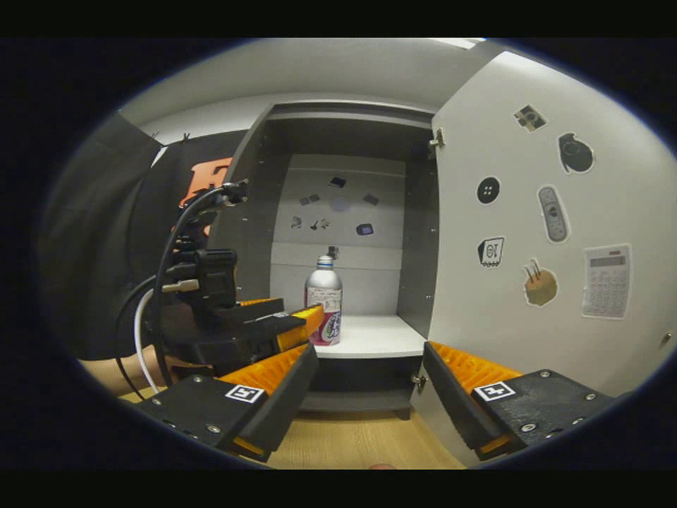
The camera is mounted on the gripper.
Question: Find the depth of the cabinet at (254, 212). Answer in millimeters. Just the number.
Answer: 479

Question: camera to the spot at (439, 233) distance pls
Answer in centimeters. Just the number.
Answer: 40.3

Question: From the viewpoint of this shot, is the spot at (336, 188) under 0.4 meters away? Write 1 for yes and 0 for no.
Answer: 0

